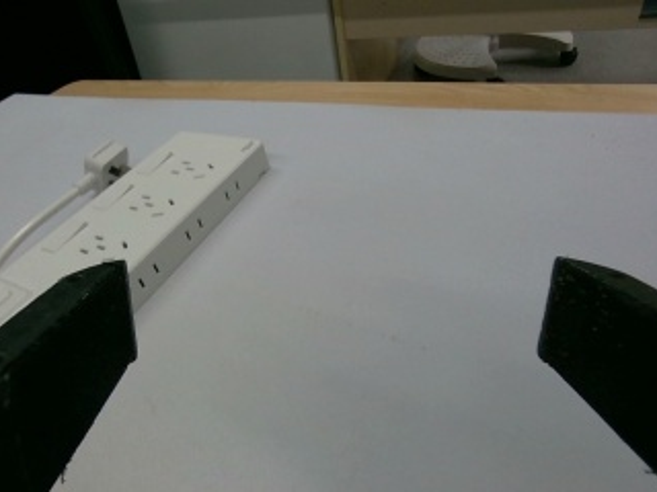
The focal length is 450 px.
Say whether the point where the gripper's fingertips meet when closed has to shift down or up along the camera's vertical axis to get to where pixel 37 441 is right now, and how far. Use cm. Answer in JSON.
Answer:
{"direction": "down", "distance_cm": 2.2}

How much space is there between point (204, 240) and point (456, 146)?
195 mm

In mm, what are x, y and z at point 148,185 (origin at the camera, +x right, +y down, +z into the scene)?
(-127, -43, 306)

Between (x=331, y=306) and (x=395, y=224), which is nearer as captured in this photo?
(x=331, y=306)

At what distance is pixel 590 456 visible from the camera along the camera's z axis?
168 mm

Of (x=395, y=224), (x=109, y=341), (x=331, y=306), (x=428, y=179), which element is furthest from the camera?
(x=428, y=179)

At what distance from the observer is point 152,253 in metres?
0.254

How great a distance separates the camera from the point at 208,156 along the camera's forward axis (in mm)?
324

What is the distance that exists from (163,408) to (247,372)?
4.2 centimetres

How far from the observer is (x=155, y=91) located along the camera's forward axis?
1.891 feet

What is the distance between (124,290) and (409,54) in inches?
85.32

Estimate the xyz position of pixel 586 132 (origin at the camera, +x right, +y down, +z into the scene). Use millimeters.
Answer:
(181, -80, 327)

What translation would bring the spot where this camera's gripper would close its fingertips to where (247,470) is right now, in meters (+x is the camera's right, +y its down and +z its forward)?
(-0.034, 0.084, 0.065)

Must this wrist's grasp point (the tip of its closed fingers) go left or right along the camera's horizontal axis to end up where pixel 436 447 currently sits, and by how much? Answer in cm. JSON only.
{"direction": "right", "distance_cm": 4.1}

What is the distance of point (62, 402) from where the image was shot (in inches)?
2.60

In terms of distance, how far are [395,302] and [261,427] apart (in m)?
0.090

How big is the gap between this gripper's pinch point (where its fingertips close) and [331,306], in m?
0.125

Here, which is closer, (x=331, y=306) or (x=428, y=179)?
(x=331, y=306)

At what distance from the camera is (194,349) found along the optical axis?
0.741ft

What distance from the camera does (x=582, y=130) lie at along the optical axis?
12.95 inches

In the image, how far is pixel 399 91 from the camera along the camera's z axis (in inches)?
18.46

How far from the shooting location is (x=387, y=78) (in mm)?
1896

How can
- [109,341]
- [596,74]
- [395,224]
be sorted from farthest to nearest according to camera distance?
[596,74], [395,224], [109,341]

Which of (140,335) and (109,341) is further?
(140,335)

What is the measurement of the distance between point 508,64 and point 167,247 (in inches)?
76.78

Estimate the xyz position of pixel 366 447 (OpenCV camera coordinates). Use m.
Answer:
(0.015, 0.081, 0.179)

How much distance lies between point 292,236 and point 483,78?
5.531 ft
